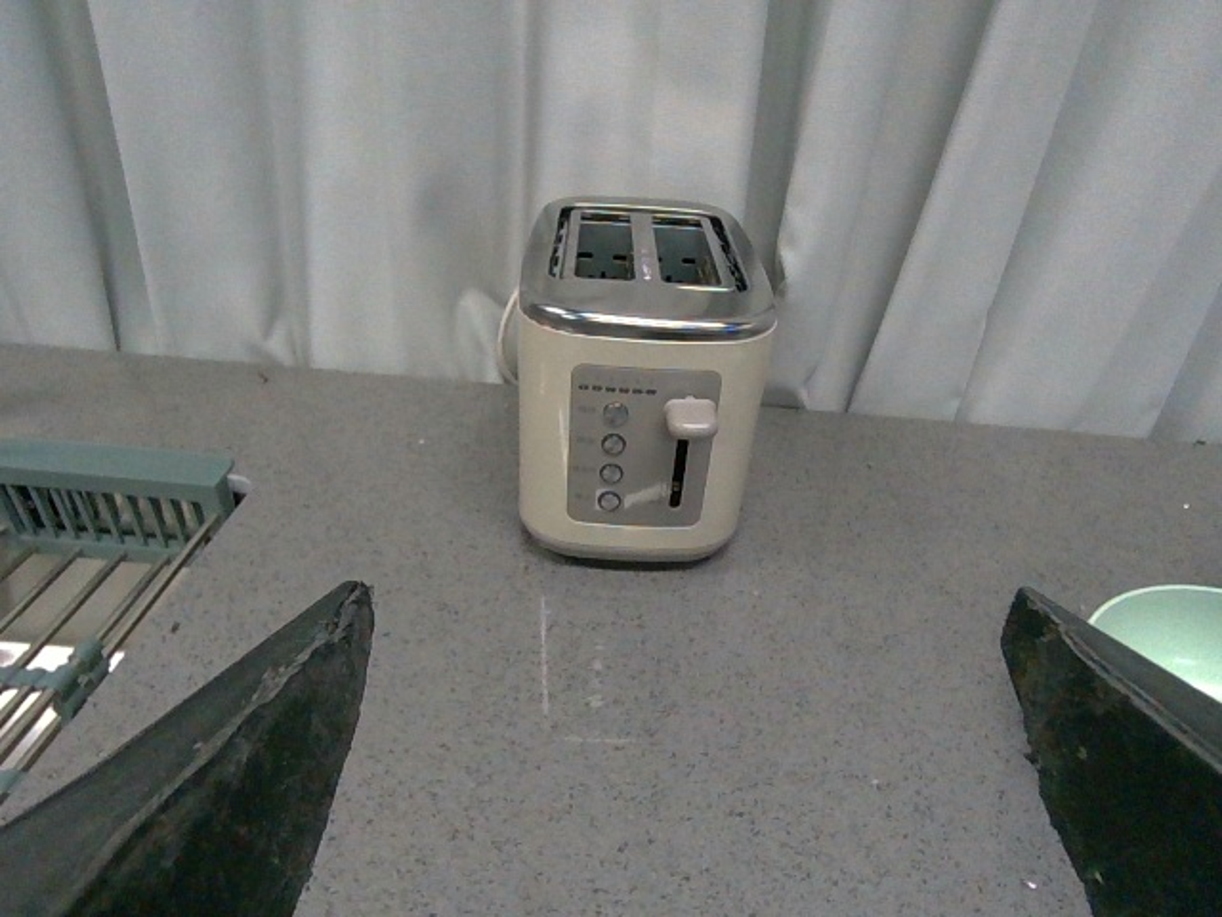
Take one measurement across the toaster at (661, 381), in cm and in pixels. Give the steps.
Physical size ≈ 14.1 cm
Edges: (519, 372), (761, 388)
Size in pixels = √((761 - 519)² + (388 - 372)²) = 243 px
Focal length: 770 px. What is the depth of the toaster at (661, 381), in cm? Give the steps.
Depth = focal length × physical size / size in pixels = 770 × 14.1 / 243 = 44.7 cm
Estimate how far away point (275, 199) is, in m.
0.666
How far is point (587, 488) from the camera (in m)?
0.466
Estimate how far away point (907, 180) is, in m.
0.609
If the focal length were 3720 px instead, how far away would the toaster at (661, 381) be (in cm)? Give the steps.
Depth = focal length × physical size / size in pixels = 3720 × 14.1 / 243 = 215.9 cm
